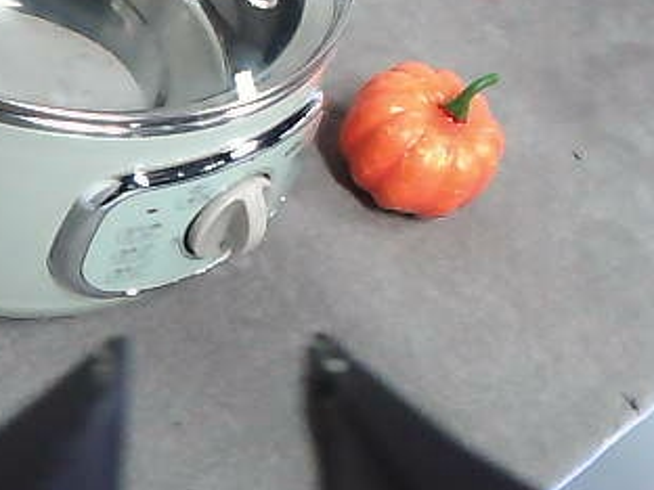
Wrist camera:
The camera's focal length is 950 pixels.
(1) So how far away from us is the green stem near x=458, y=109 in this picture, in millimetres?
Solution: It's 480 millimetres away.
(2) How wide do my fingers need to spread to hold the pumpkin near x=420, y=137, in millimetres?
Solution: Approximately 82 millimetres.
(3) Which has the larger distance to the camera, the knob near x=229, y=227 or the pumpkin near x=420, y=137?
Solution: I'd go with the pumpkin.
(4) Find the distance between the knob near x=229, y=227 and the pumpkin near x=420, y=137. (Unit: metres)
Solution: Somewhere around 0.160 metres.
